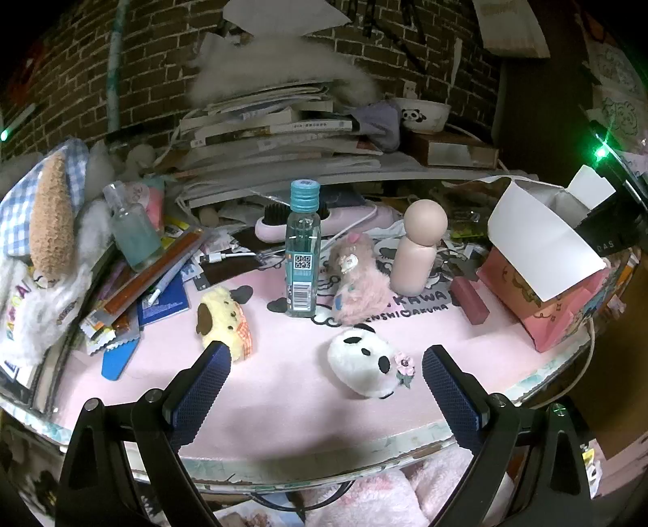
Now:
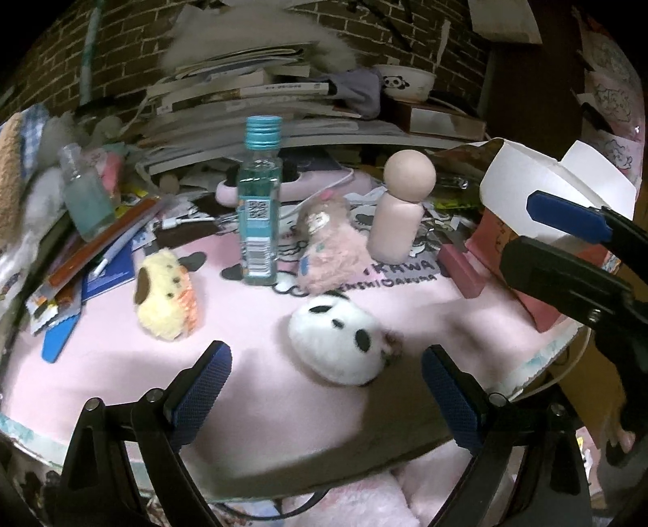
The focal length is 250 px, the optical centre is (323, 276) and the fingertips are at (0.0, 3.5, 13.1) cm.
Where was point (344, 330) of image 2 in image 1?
[370, 356]
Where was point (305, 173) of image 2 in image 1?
[334, 210]
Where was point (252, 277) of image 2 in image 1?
[295, 311]
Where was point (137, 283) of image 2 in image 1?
[198, 316]
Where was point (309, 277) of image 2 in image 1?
[342, 313]
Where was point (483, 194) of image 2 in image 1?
[490, 232]
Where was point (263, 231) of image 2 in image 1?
[307, 278]
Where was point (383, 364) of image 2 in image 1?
[399, 382]
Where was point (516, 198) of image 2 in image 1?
[519, 236]
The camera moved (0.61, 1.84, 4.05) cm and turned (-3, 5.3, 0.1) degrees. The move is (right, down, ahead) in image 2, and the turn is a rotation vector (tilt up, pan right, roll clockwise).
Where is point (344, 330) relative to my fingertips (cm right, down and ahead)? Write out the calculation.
Match in image 1: (370, 356)
Lens distortion: too large to triangulate
Depth by eye ~ 12.4 cm
Right of the camera = (x - centre x) * depth / focal length = (344 - 323) * 12.4 / 250 = 1.0 cm
Down from the camera = (y - centre y) * depth / focal length = (330 - 276) * 12.4 / 250 = 2.7 cm
From the fingertips = (right, down, depth) - fingertips = (1.0, 2.7, 12.4) - (0.0, 3.5, 13.1) = (1.0, -0.8, -0.7) cm
Between the fingers? yes
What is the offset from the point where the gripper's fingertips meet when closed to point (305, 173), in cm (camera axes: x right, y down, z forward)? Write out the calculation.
Match in image 1: (334, 210)
Lens distortion: too large to triangulate
Depth by eye ~ 28.1 cm
Right of the camera ~ -2.1 cm
Down from the camera ~ -12.4 cm
From the fingertips = (right, down, depth) - fingertips = (-2.1, -12.4, 28.1) - (0.0, 3.5, 13.1) = (-2.1, -15.9, 15.0) cm
Between the fingers? no
